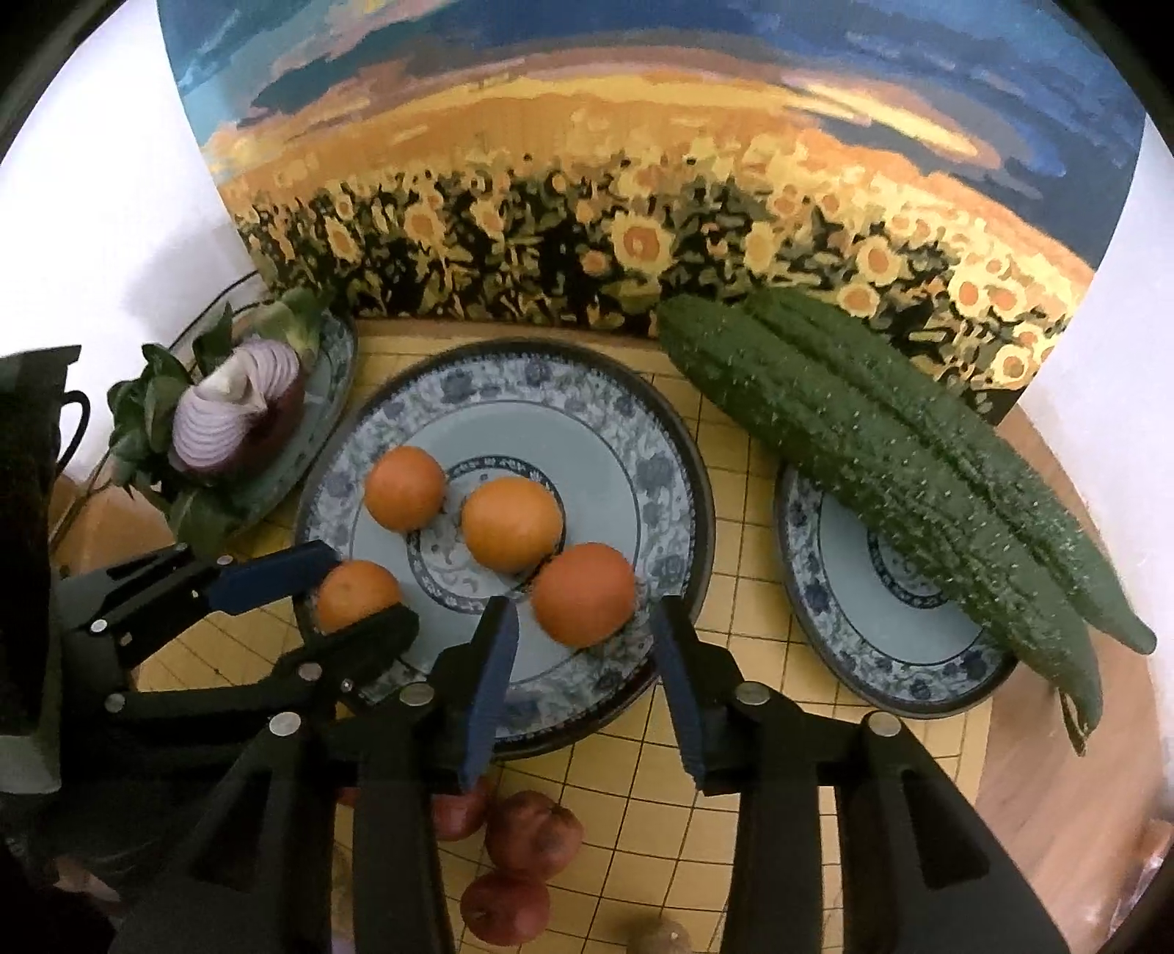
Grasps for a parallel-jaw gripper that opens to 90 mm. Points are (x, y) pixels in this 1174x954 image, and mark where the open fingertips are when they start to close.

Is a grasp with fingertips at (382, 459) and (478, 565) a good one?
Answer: No

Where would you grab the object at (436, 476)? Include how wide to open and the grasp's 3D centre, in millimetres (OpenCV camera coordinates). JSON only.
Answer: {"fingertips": [[377, 553], [459, 448]], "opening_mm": 57, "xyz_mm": [-72, 4, 180]}

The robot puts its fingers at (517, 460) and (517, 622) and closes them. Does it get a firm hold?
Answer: No

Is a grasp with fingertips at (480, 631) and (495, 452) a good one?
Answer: Yes

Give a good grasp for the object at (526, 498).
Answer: [[464, 586], [576, 485]]

